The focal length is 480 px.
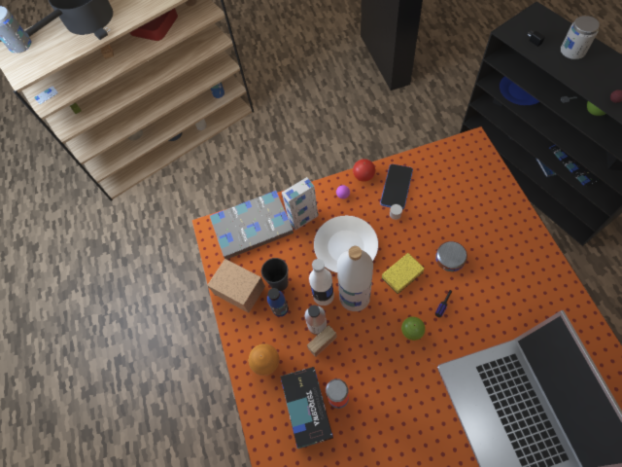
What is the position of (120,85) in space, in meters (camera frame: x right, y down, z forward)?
(-0.855, -0.667, 2.146)

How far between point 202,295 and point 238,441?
64.5cm

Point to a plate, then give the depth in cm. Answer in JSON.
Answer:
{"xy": [343, 238], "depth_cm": 144.6}

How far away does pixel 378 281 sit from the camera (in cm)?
138.0

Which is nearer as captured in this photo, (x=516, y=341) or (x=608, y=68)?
(x=516, y=341)

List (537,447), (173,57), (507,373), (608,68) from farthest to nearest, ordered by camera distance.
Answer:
(173,57), (608,68), (507,373), (537,447)

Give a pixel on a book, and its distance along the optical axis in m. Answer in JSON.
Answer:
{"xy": [251, 225], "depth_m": 1.469}

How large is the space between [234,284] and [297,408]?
0.37 m

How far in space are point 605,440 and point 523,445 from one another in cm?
18.3

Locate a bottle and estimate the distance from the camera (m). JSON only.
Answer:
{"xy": [316, 319], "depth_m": 1.227}

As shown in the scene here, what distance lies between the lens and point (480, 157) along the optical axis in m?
1.54

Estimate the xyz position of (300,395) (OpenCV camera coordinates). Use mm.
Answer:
(-26, 414, 1220)

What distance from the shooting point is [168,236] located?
232.1 centimetres

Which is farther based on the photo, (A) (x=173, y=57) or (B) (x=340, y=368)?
(A) (x=173, y=57)

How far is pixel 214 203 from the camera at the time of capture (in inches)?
93.89

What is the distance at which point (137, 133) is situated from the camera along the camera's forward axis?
7.777 ft

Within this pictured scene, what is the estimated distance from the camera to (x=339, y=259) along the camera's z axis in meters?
1.16

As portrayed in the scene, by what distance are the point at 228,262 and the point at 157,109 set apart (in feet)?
4.04

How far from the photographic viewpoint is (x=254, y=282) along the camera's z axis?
1328mm

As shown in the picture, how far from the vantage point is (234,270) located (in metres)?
1.35
